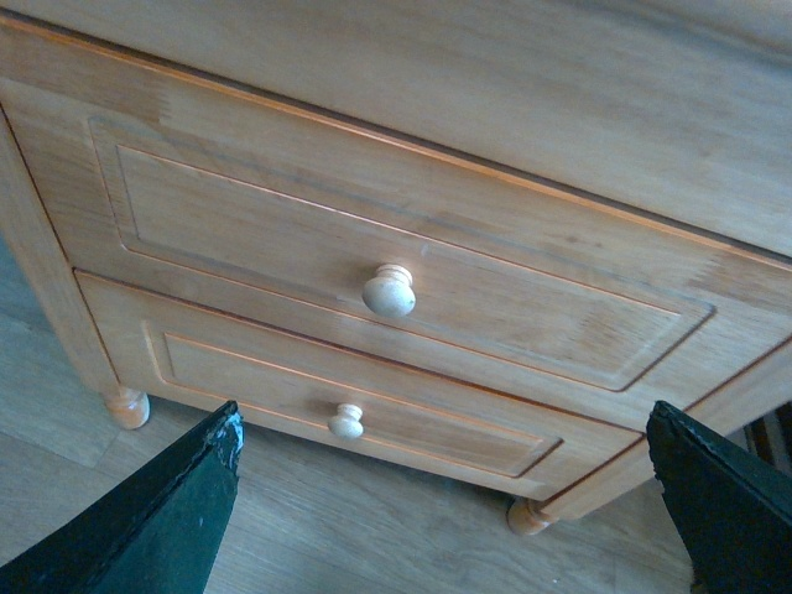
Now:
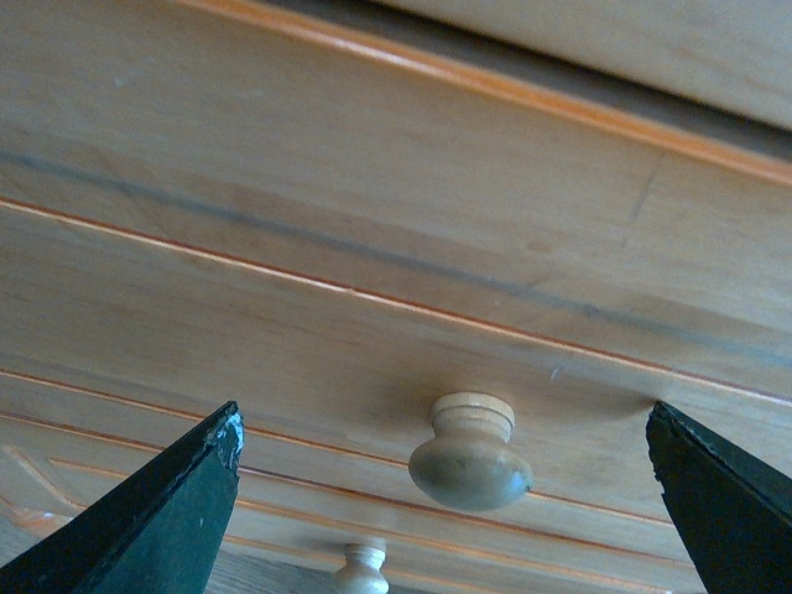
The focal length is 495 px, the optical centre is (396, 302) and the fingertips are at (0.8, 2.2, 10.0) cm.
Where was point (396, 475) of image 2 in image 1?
[363, 329]
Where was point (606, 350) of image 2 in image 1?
[440, 239]
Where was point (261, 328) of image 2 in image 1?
[301, 230]
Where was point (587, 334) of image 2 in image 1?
[431, 231]
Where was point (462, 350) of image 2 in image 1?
[383, 240]
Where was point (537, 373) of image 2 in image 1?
[416, 252]
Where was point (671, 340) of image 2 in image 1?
[463, 233]
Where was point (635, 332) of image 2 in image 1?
[448, 229]
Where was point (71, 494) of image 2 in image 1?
[165, 370]
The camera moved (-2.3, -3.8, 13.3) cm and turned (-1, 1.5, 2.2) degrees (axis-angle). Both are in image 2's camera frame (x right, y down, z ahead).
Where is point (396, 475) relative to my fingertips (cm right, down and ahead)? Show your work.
Match in image 1: (363, 329)
Lens distortion: small
Corrected for the turn = (363, 329) rotated by (1, -1.5, -2.2) degrees = (351, 322)
Shift in y = 322 − 475 = -153 px
Pixels from centre = 322 − 302 = 20 px
Depth = (focal length × move down − pixels from centre × move ahead) / shift = (495 × (-3.8) − 20 × 13.3) / (-153) = (-1881 − 266) / (-153) = -2147 / (-153) = 14.0 cm
Right of the camera = (x − centre x) × depth / focal length = (396 − 396) × 14.0 / 495 = 0.0 cm
Down from the camera = (y − centre y) × depth / focal length = (475 − 302) × 14.0 / 495 = 4.9 cm
From the fingertips = (right, down, depth) − fingertips = (0.0, 4.9, 14.0) − (0.8, 2.2, 10.0) = (-0.8, 2.7, 4.0) cm
Between the fingers? no
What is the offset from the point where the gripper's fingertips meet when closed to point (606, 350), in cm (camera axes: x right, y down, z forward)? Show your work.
Match in image 1: (440, 239)
Lens distortion: small
Corrected for the turn = (440, 239) rotated by (1, -1.5, -2.2) degrees = (424, 229)
Shift in x = 424 − 606 = -182 px
Pixels from centre = 424 − 396 = 28 px
Depth = (focal length × move right − pixels from centre × move ahead) / shift = (495 × (-2.3) − 28 × 13.3) / (-182) = (-1138.5 − 372.4) / (-182) = -1510.9 / (-182) = 8.3 cm
Right of the camera = (x − centre x) × depth / focal length = (606 − 396) × 8.3 / 495 = 3.5 cm
Down from the camera = (y − centre y) × depth / focal length = (350 − 302) × 8.3 / 495 = 0.8 cm
From the fingertips = (right, down, depth) − fingertips = (3.5, 0.8, 8.3) − (0.8, 2.2, 10.0) = (2.7, -1.4, -1.7) cm
Between the fingers? no
